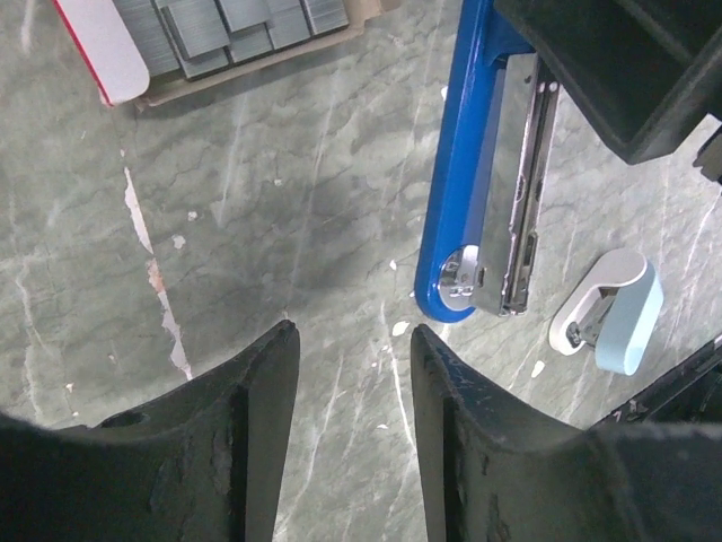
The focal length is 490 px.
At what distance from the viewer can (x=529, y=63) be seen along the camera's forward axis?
0.165 m

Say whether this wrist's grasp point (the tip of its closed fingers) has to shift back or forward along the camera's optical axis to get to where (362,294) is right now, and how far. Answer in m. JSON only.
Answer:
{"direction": "forward", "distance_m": 0.040}

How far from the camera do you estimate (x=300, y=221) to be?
16.7 cm

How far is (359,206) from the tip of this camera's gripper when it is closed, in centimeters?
5.1

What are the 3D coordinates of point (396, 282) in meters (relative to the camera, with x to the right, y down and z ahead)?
(0.015, 0.005, 0.197)

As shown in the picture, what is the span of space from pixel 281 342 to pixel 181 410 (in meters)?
0.042

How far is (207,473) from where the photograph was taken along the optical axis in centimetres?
6.5

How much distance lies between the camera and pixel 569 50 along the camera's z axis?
0.134 m

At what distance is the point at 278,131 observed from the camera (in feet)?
0.507

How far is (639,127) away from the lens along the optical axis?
4.46 inches

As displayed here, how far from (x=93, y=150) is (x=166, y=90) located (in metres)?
0.025

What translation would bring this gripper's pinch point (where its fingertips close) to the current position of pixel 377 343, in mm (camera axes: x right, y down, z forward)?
(9, 12, 51)

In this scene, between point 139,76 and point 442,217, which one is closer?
point 139,76

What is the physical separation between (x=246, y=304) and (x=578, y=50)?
0.126m

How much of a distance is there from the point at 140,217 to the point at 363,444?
133mm

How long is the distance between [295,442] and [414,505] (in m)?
0.089

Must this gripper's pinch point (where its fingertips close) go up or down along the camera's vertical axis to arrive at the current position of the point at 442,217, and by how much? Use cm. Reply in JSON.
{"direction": "up", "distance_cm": 3.9}

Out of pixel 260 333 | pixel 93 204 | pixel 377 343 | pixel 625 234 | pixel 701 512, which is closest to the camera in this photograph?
pixel 701 512

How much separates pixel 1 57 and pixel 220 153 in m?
0.055

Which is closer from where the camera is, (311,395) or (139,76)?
(139,76)

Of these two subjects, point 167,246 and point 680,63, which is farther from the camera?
point 167,246

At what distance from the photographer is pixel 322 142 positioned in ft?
0.536

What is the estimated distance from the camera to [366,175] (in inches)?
6.92

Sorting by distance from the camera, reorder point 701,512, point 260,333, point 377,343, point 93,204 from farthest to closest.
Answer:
point 377,343
point 260,333
point 93,204
point 701,512

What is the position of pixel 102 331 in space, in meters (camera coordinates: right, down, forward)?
(-0.076, 0.018, 0.144)

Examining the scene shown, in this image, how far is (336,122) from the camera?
16.4cm

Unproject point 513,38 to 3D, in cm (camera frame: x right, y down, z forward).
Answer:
(5.3, -8.0, 16.7)
